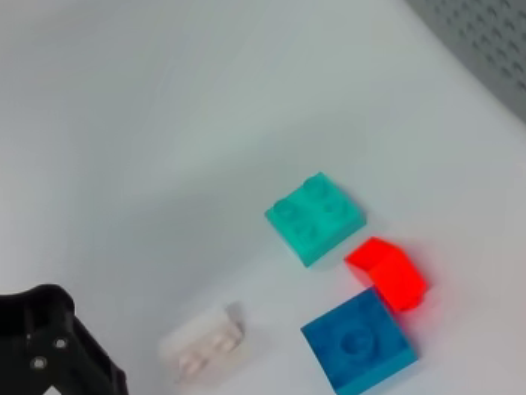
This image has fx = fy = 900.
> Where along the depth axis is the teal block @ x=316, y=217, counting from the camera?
37.8 centimetres.
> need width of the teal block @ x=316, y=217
3.1 centimetres.
